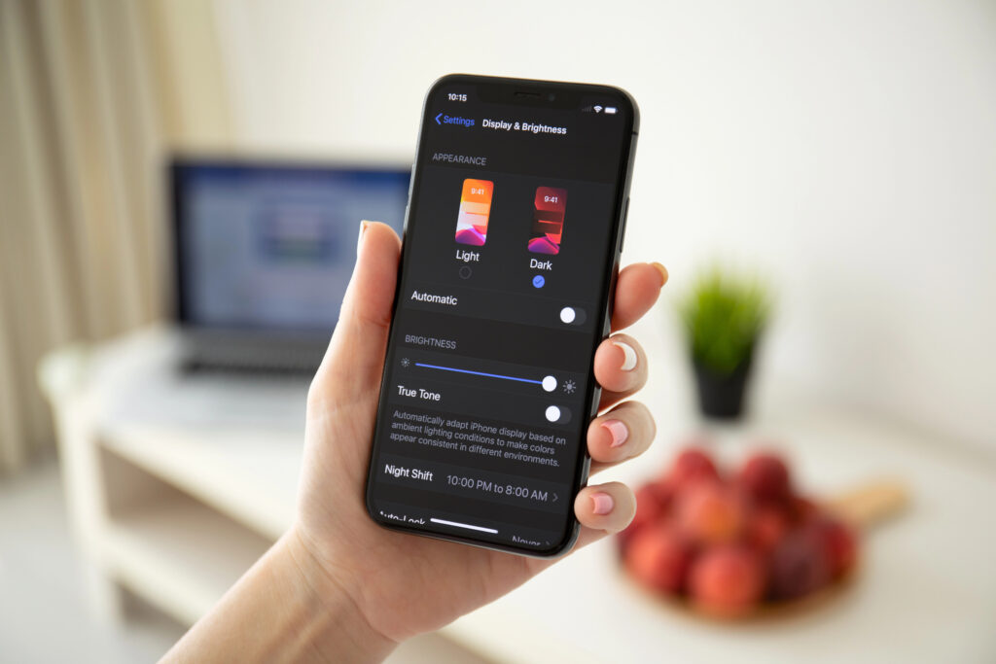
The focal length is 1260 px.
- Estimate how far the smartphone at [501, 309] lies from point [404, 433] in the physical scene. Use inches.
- Roughly 2 inches.
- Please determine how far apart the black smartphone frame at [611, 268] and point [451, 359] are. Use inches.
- ~2 inches
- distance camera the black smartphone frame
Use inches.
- 15 inches, roughly.
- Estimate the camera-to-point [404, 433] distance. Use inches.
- 15 inches.
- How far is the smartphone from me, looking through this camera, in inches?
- Depth: 15 inches.
